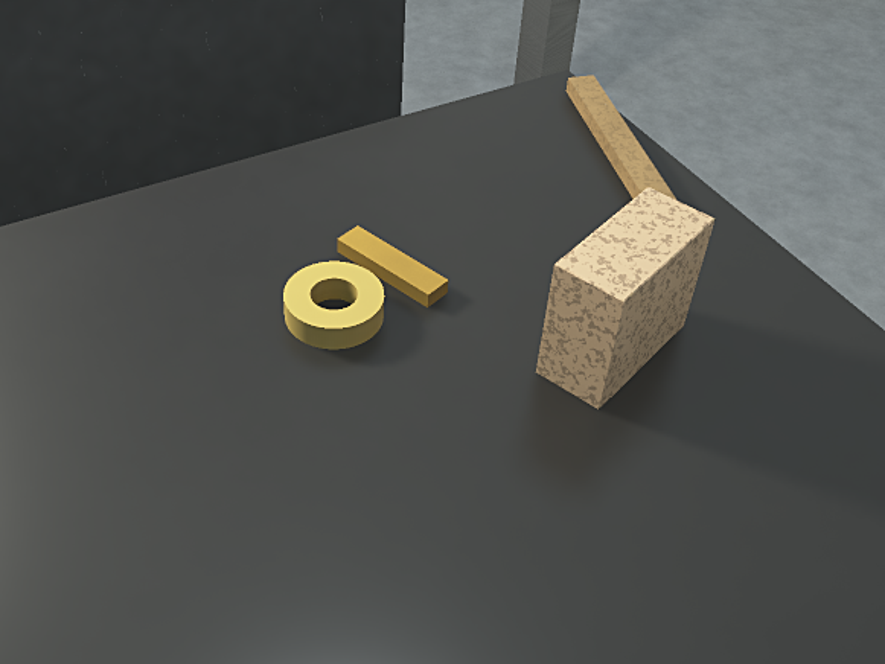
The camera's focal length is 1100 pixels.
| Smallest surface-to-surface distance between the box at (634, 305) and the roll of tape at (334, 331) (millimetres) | 109 |
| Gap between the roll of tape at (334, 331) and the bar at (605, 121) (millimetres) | 225 |
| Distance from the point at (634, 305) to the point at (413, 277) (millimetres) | 174 |
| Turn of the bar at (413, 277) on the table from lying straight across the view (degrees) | 40 |
